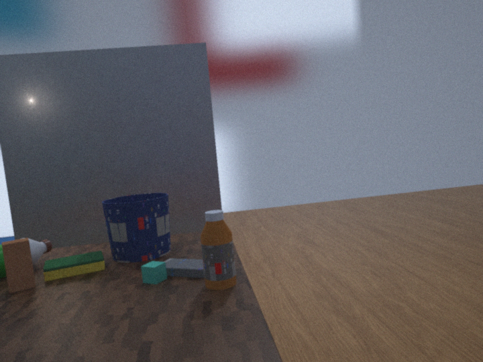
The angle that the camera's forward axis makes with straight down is 84 deg.
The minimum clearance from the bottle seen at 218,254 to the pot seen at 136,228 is 209 millimetres.
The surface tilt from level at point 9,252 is 90 deg.
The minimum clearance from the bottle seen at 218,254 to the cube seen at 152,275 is 87 millimetres.
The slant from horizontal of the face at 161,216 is 87 deg.
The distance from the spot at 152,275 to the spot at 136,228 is 164 millimetres.
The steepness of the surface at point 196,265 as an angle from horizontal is 1 deg.
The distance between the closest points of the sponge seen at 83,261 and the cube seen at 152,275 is 134 millimetres.
